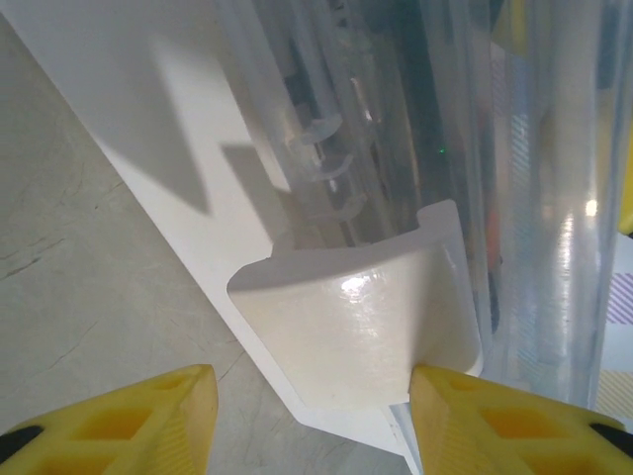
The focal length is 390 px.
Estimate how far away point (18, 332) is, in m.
0.098
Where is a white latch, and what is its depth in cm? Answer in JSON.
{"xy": [356, 327], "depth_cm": 8.4}
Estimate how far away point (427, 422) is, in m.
0.081
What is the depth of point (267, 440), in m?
0.187
